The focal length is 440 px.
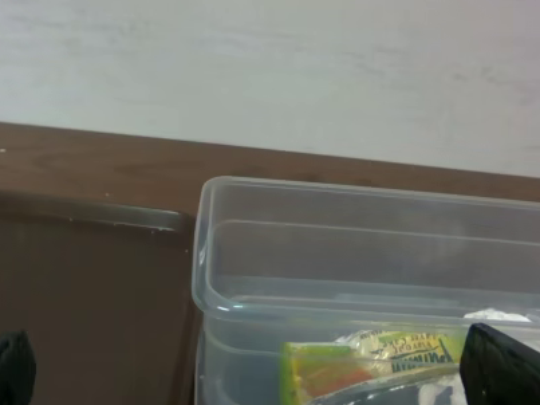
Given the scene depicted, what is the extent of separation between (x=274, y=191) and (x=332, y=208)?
48mm

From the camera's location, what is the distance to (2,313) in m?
0.294

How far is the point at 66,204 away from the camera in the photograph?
1.344 ft

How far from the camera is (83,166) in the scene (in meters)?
0.501

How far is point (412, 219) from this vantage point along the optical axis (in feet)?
1.111

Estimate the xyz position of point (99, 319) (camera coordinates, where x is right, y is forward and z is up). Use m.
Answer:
(-0.122, 0.302, -0.084)

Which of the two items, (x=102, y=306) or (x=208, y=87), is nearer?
(x=102, y=306)

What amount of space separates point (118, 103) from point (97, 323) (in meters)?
0.371

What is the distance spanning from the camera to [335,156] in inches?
24.82

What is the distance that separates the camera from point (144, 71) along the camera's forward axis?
22.25 inches

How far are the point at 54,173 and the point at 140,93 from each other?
6.63 inches

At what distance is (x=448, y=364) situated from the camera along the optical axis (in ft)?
0.875

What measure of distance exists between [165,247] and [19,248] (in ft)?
0.406

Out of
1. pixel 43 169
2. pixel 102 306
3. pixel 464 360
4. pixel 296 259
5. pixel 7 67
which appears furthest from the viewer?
pixel 7 67

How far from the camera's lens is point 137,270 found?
1.154ft

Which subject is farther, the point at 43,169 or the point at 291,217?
the point at 43,169

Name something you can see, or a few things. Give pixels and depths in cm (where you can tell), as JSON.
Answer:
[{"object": "dark brown serving tray", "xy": [15, 317], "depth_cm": 29.4}, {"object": "clear tub", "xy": [351, 235]}, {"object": "yellow-green wrapper", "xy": [377, 366], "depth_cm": 27.5}]

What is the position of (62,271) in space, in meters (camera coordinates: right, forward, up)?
(-0.168, 0.338, -0.056)
